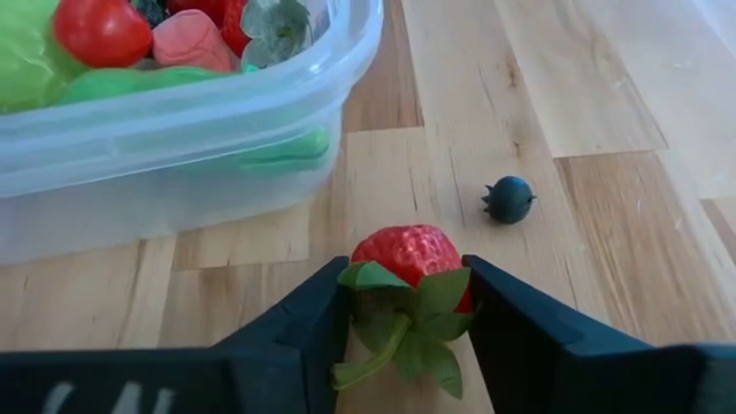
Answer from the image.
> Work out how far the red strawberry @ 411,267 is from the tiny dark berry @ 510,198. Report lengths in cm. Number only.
4.5
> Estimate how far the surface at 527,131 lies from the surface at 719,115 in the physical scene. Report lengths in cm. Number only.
7.5
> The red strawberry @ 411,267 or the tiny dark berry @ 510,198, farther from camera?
tiny dark berry
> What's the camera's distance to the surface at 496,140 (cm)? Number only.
13.8
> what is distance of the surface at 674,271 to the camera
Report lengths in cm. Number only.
11.4
